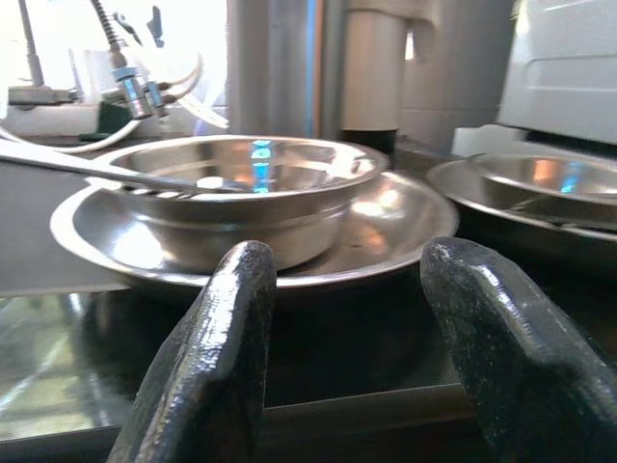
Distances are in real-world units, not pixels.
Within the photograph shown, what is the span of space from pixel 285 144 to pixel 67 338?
0.160 m

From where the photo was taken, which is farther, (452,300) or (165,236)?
(165,236)

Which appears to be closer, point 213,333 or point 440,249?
point 213,333

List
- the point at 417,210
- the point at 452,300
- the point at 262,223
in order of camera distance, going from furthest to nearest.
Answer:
the point at 417,210
the point at 262,223
the point at 452,300

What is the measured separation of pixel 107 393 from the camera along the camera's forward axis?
0.402 feet

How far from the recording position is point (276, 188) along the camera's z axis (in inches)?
9.24

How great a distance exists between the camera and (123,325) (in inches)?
6.07

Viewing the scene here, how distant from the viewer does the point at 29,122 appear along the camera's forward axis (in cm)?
54.6

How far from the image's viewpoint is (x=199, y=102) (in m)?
0.537

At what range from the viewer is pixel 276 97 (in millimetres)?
357

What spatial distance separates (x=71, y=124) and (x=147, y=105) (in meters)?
0.232

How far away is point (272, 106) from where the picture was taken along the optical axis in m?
0.361

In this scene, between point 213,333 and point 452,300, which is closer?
point 213,333

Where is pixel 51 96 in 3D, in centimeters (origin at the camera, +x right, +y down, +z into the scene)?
(-35.8, -17.6, 53.1)

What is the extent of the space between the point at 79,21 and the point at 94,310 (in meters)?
0.545

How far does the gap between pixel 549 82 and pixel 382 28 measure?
21.4cm

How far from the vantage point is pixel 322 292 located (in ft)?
0.441

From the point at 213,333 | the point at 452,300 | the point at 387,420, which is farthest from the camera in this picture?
the point at 387,420

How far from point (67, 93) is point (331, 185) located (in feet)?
1.774

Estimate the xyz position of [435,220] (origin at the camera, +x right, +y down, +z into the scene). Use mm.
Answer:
(66, -2, 197)

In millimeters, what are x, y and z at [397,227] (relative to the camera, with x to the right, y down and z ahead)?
(50, 2, 215)

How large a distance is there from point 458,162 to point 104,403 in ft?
0.865

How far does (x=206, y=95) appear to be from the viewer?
0.535 metres
